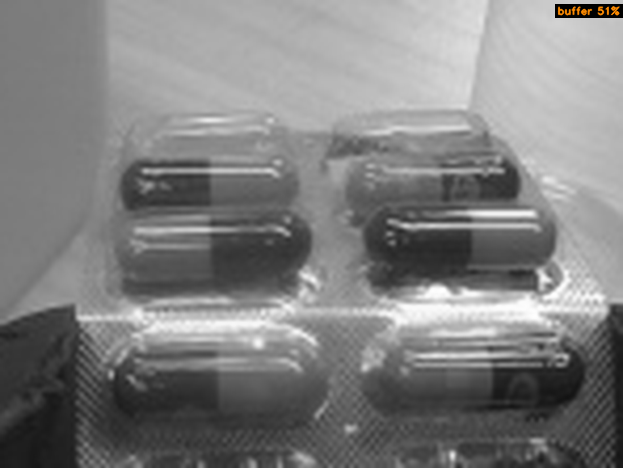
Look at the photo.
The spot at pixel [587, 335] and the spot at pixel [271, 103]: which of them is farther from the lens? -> The spot at pixel [271, 103].
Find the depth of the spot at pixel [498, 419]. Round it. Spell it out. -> Eight centimetres.
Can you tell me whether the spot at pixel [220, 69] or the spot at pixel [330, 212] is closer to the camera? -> The spot at pixel [330, 212].
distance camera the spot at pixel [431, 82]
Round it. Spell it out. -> Twenty-five centimetres.
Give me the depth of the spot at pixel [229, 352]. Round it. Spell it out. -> Eight centimetres.
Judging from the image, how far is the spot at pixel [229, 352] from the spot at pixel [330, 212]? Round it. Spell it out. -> Two centimetres.
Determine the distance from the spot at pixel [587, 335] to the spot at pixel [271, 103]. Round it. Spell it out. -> Sixteen centimetres.
